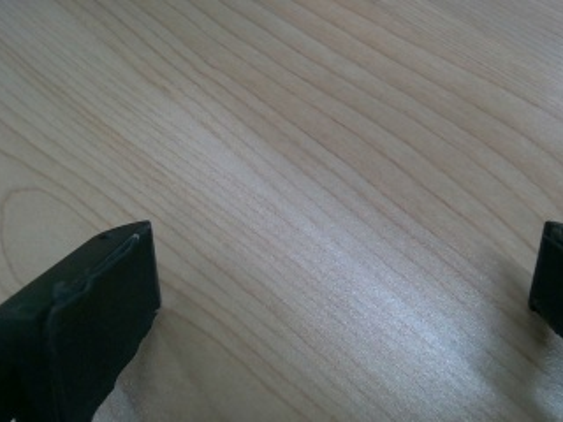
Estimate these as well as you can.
Is the spot at (254, 250) at less than 5 cm from the camera? Yes or no?
no
Depth of the spot at (90, 134) minus depth of the spot at (430, 192), in centimeters?
2.0 cm
How far from the camera would you say the spot at (456, 370) is, in centimeters?
8.9 cm
Give the 3D distance separating the spot at (90, 134) and the spot at (430, 227). Answer in centimeters.
11.2 cm
Is the spot at (268, 262) nearer than 24 cm to the camera or not? Yes or no?
yes
How far is the spot at (268, 262) from the spot at (430, 192), in centimeters?
5.2 cm
